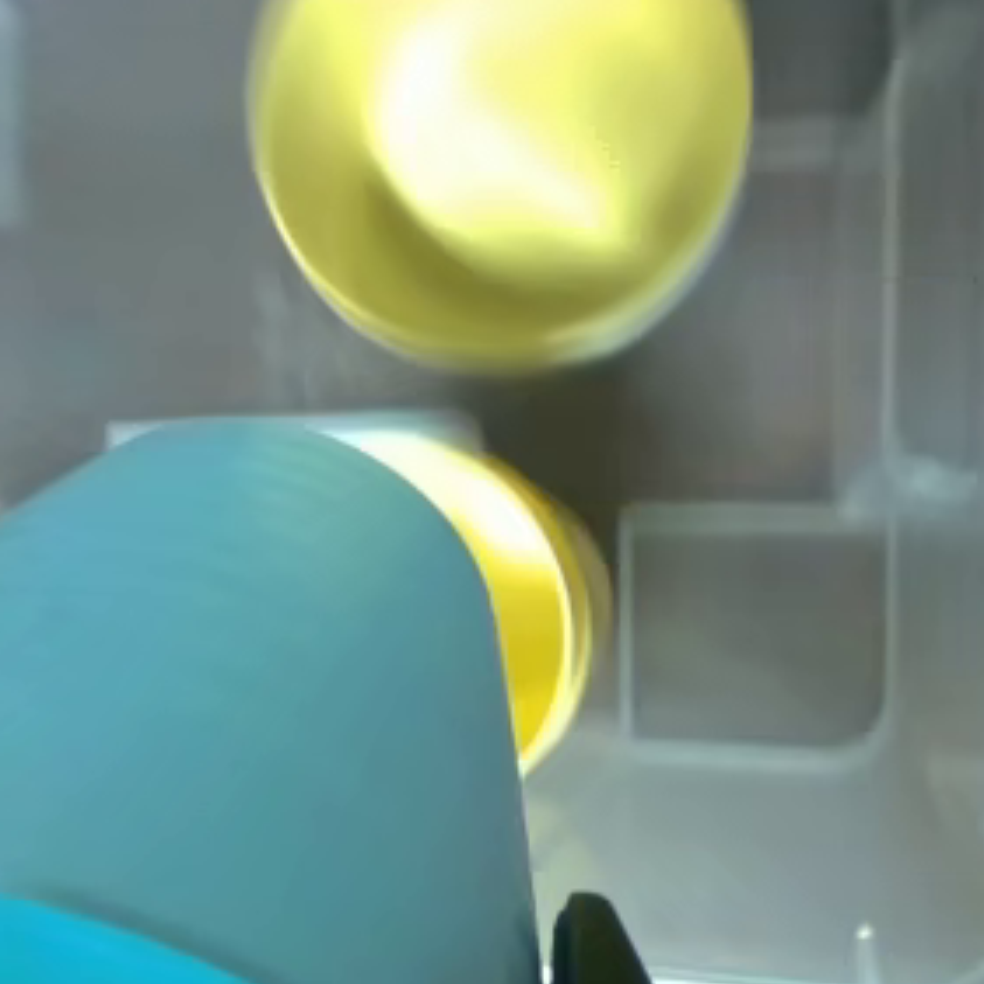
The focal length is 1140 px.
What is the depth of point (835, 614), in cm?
31.8
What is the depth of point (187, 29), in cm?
35.2
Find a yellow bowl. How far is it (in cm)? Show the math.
Pixel: (502, 89)
Endpoints: (253, 159), (744, 159)
Size in the image = 744 − 253 = 491 px
Physical size ≈ 11.8 cm
Depth = focal length × physical size ÷ size in the image = 1140 × 11.8 ÷ 491 = 27.4 cm
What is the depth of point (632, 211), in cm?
29.4
